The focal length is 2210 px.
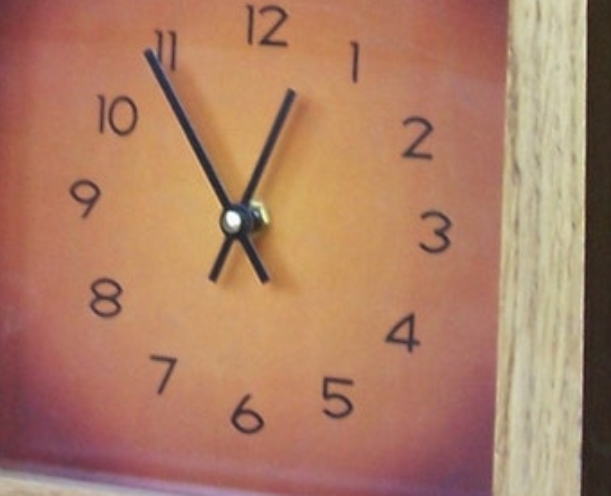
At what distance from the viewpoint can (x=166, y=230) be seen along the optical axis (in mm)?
518

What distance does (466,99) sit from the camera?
48 cm

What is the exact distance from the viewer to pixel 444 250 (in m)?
0.49

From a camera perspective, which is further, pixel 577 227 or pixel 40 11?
pixel 40 11

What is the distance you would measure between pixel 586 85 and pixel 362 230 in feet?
0.21

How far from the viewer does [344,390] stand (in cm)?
50

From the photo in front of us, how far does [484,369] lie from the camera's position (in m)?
0.48

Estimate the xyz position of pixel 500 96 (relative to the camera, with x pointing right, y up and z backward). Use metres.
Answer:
(0.04, 0.03, -0.48)

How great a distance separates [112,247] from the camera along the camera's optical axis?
20.8 inches

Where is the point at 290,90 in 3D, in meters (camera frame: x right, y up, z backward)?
(0.00, 0.04, -0.50)

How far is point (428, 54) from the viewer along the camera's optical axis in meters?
0.49

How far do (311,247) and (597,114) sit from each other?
0.08 meters

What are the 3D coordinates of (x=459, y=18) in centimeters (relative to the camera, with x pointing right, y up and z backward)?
(3, 5, -48)

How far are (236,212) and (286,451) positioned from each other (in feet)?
0.18

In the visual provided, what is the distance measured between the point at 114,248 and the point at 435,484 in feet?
0.33

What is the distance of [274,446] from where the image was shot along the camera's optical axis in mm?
504

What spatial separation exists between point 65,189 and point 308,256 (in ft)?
0.23

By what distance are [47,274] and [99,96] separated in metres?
0.05

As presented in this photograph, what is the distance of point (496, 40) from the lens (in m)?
0.48
